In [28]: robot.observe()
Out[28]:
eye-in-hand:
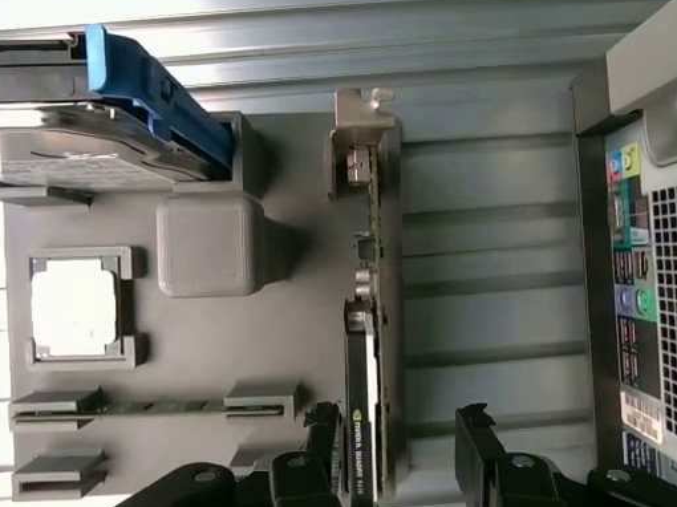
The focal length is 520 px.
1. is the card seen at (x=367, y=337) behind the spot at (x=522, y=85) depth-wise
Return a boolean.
False
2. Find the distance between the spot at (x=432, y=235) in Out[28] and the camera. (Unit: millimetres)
About 292 mm.
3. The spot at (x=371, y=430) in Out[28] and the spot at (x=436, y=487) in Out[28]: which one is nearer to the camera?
The spot at (x=371, y=430) in Out[28].
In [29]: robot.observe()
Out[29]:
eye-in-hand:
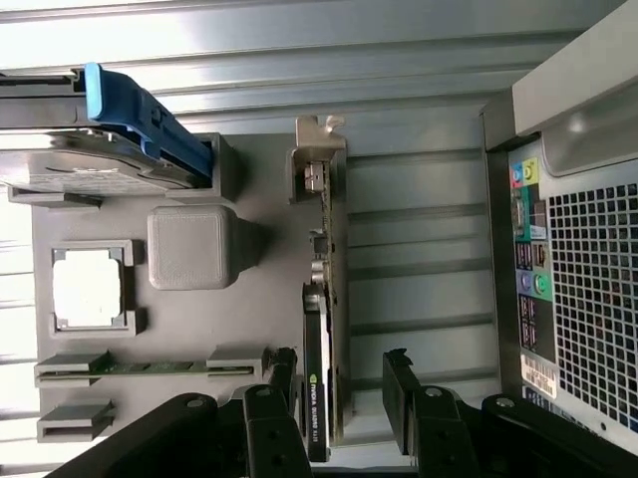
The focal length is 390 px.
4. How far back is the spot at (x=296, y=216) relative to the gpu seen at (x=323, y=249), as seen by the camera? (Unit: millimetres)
About 74 mm.
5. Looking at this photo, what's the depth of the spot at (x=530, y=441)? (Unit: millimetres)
About 88 mm.
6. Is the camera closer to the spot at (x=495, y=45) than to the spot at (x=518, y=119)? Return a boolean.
False
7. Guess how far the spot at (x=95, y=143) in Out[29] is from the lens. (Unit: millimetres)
About 133 mm.
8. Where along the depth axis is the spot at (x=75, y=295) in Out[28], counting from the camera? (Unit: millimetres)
About 279 mm.
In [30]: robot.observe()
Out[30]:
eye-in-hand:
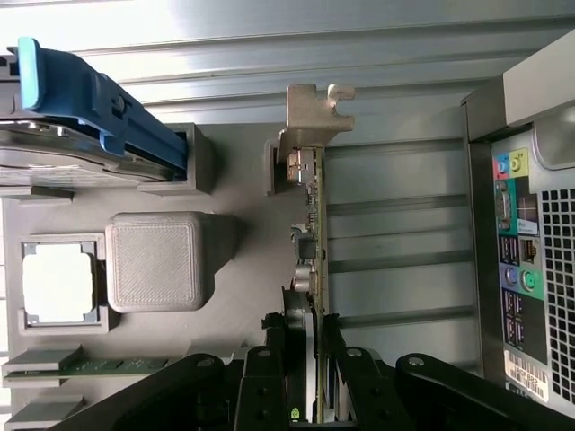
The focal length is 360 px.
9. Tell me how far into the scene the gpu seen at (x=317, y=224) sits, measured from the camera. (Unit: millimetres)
About 149 mm.
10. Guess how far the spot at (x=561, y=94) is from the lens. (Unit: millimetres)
About 154 mm.
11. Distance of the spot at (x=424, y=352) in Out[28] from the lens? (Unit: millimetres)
About 292 mm.
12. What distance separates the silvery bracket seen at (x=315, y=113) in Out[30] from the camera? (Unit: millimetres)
About 122 mm.
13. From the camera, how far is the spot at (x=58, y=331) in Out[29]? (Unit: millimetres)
About 259 mm.
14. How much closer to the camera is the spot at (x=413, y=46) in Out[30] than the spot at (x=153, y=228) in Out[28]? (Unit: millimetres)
48 mm.
